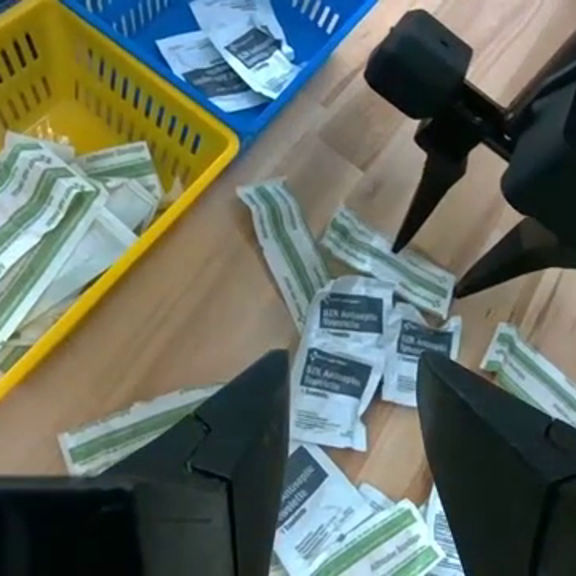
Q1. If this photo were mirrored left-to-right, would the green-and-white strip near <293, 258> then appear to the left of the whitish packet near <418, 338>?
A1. no

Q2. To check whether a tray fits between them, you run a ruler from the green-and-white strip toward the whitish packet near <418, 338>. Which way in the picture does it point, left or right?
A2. right

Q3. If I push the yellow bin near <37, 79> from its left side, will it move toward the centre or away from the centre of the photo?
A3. toward the centre

